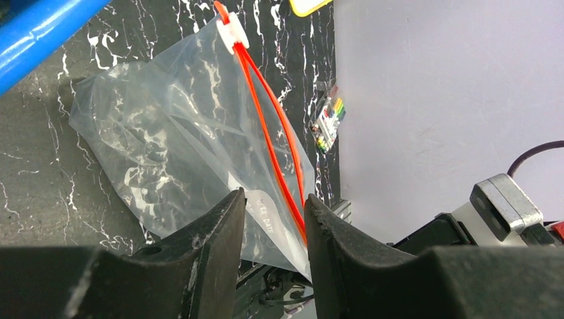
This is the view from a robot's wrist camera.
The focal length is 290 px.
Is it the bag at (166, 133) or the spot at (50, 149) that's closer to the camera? spot at (50, 149)
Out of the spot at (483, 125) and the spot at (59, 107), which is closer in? spot at (59, 107)
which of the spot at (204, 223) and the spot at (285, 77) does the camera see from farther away spot at (285, 77)
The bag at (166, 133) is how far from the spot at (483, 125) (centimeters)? 60.3
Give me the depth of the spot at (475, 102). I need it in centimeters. 57.9
